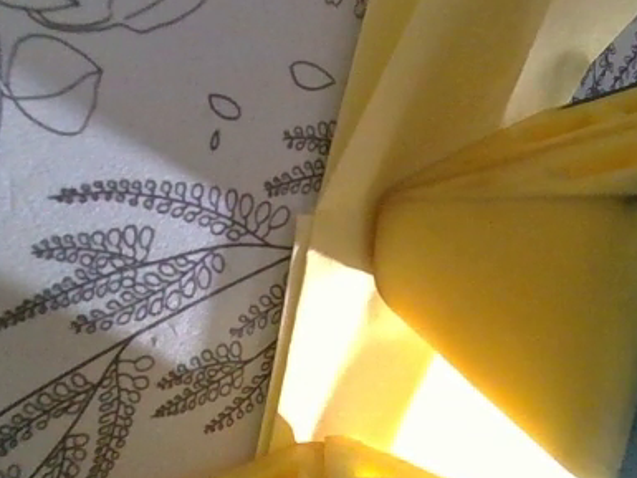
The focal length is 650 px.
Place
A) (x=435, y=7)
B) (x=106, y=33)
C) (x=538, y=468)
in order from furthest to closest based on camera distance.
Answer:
(x=538, y=468)
(x=435, y=7)
(x=106, y=33)

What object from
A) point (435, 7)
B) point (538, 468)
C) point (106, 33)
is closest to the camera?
point (106, 33)

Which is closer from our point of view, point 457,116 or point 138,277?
point 138,277

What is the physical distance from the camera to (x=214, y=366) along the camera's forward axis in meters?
0.080

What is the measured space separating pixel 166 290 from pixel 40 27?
31mm

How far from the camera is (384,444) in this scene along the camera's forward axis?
105 mm

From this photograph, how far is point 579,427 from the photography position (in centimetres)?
7.0

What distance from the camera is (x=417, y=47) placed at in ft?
0.291

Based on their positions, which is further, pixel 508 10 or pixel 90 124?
pixel 508 10

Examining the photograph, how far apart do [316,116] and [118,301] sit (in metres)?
0.034

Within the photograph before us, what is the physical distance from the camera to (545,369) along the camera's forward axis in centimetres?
7.1

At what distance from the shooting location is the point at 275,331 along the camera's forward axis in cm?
8.6

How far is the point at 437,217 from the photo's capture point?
0.079m

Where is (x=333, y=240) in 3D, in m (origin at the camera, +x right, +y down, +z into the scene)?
(0.002, 0.000, 0.088)

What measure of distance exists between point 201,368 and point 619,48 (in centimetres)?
10.4

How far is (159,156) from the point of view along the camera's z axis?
70 millimetres

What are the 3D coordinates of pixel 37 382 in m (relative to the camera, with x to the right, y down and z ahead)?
(-0.029, 0.015, 0.067)

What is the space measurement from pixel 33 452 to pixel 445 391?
2.71 inches

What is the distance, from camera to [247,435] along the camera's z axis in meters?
0.086

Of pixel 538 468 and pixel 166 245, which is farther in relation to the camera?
pixel 538 468

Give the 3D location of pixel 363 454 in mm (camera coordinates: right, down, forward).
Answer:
(6, 28, 85)

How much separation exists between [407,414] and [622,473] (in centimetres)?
4.2
